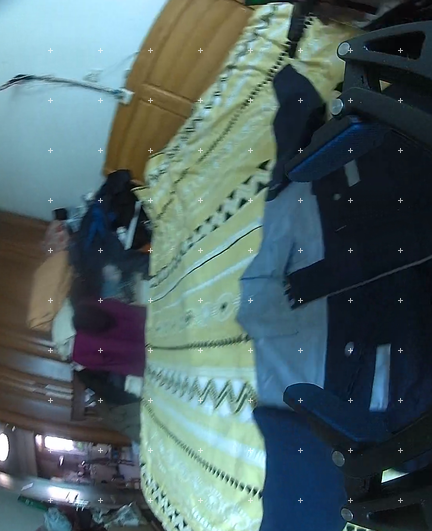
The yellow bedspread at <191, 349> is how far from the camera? about 81.6 cm
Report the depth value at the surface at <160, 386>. about 99.2 cm
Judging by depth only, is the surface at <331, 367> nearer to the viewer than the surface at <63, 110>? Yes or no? yes
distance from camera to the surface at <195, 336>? about 81.9 cm
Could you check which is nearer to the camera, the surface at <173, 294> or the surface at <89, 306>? the surface at <173, 294>
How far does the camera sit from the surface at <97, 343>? about 130.1 cm
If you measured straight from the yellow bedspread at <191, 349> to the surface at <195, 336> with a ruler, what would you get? about 4.9 cm
